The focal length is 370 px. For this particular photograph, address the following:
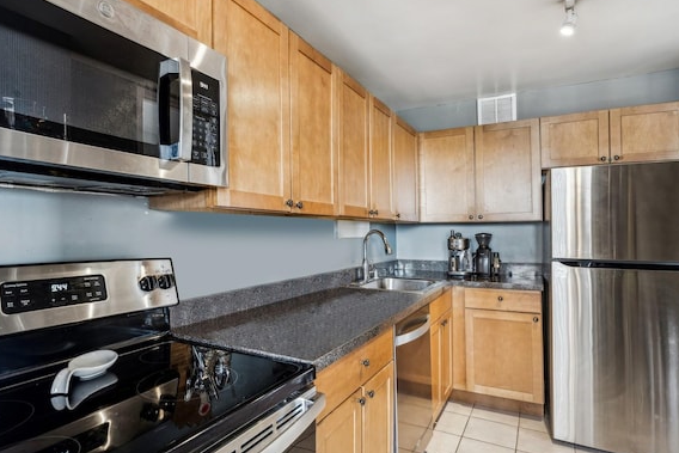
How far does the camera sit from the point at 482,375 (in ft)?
8.48

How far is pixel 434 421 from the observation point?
224cm

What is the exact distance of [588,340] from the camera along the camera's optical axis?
2.11m

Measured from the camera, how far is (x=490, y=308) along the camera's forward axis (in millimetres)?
2562

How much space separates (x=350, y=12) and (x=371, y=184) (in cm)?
90

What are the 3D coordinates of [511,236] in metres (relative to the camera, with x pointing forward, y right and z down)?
(3.07, 1.40, 0.08)

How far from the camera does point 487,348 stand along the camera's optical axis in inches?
101

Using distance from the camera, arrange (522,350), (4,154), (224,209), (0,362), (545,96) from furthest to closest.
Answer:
(545,96) > (522,350) > (224,209) > (0,362) > (4,154)

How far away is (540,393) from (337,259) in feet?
5.23

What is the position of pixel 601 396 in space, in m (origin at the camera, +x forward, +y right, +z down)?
(2.09, 1.47, 0.95)

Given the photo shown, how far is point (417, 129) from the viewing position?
11.2ft

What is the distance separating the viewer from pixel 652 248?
6.46ft

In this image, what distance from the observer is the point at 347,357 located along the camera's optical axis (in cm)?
122

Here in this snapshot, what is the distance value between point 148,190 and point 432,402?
1.87 metres

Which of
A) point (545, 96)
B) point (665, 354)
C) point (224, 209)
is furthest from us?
point (545, 96)

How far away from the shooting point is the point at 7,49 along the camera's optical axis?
0.70m

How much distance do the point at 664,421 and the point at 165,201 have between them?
265cm

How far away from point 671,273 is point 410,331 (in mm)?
1401

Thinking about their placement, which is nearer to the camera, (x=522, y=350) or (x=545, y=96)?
(x=522, y=350)

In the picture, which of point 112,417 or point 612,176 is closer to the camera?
point 112,417

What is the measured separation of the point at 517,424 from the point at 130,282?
246 cm

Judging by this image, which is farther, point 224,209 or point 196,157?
point 224,209

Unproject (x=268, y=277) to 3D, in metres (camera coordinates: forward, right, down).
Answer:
(1.85, -0.36, 0.26)
